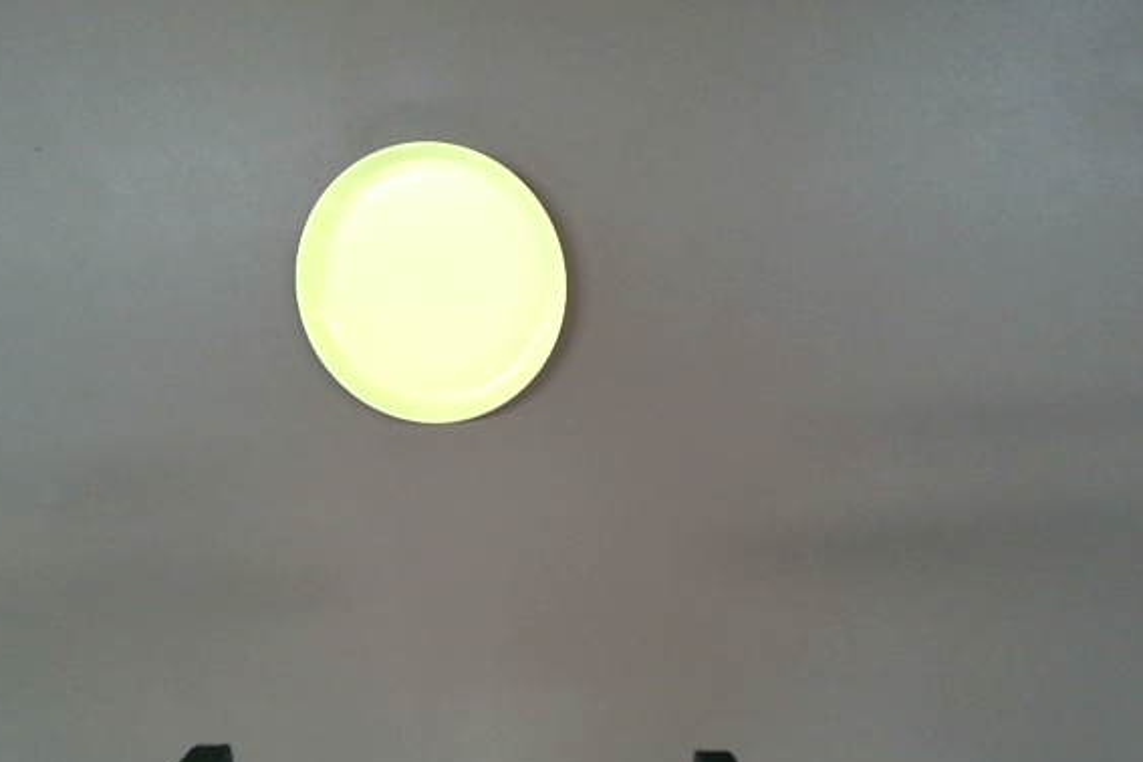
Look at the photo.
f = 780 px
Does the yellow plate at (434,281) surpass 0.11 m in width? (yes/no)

Yes

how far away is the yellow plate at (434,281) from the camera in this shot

~540 mm

